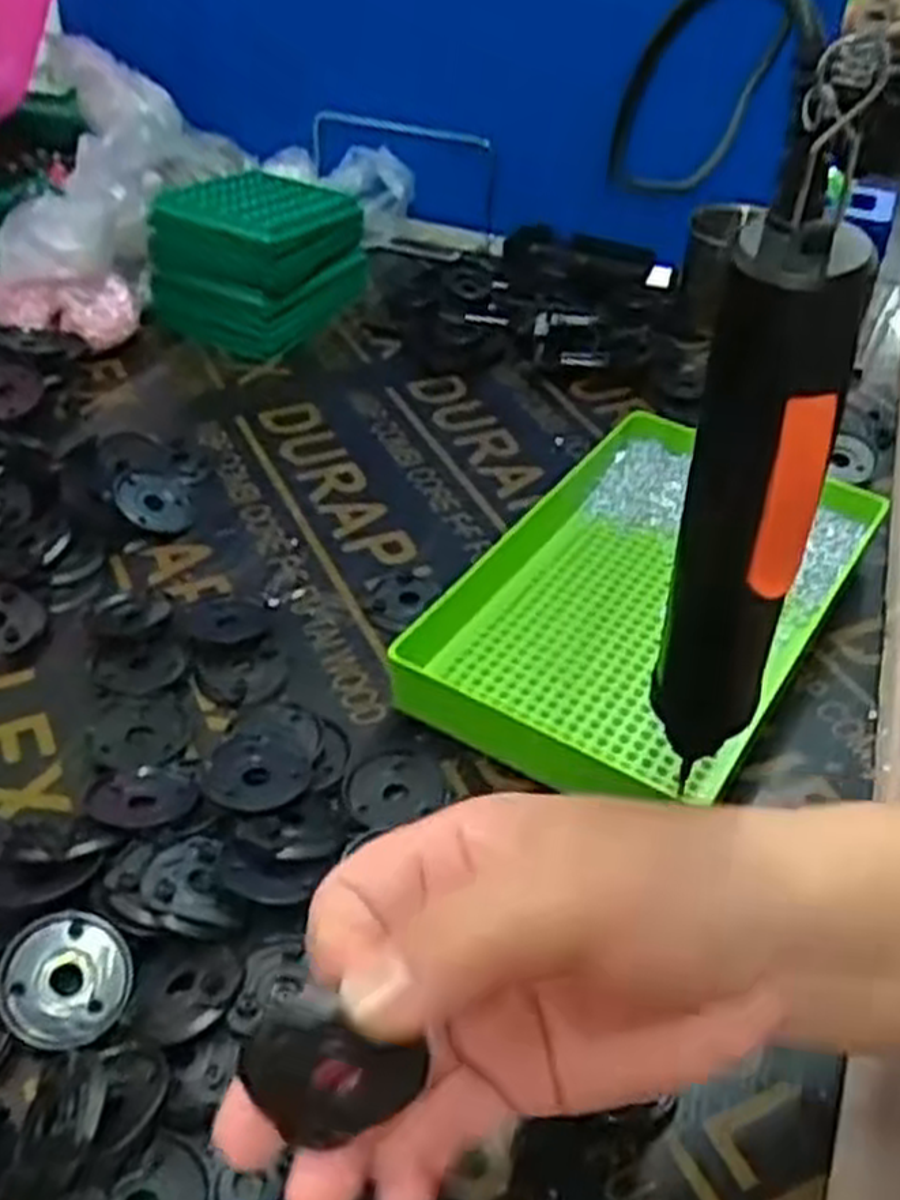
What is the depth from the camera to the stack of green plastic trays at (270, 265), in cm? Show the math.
Edge pixels: (151, 265), (367, 265)
Physical size parallel to the image plane ≈ 14.6 cm
Size in pixels = 367 - 151 = 216 px
Focal length ≈ 1080 px
Depth = focal length × physical size / size in pixels = 1080 × 14.6 / 216 = 73.0 cm
